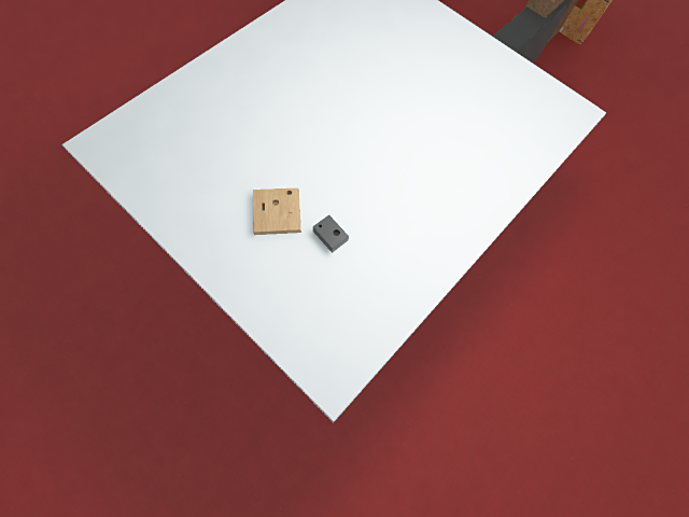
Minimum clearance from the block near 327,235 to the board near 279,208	3 cm
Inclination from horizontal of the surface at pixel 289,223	0°
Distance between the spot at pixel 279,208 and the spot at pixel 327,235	13 cm
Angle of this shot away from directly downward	22°
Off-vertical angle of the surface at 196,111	90°
